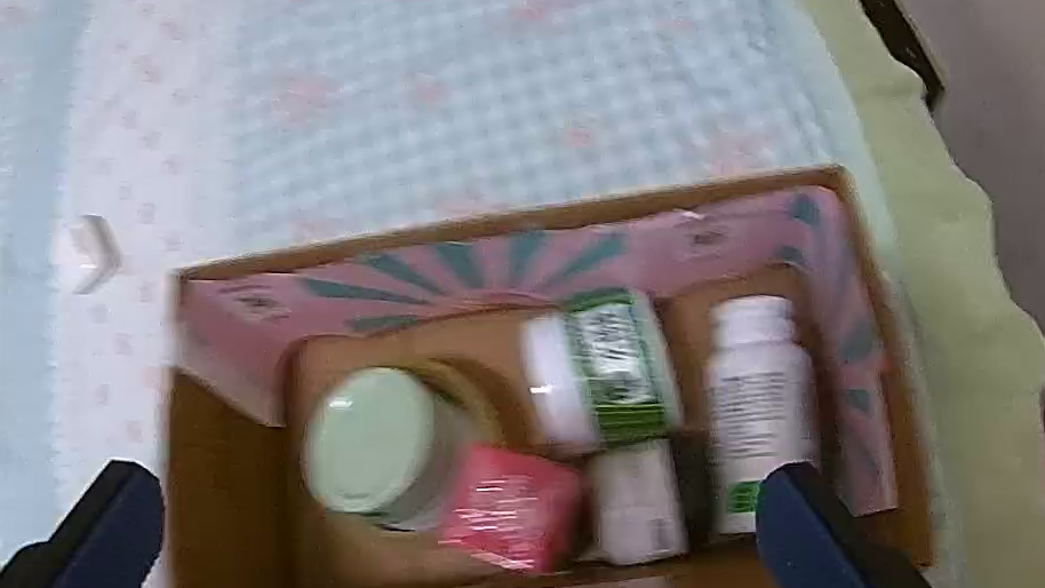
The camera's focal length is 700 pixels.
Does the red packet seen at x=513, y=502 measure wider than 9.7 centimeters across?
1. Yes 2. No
2.
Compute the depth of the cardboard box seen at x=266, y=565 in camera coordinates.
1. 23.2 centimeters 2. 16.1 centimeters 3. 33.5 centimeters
3.
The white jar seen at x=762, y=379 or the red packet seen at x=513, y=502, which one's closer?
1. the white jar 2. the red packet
2.
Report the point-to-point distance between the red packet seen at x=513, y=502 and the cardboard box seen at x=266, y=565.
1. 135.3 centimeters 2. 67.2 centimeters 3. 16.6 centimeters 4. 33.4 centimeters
3.
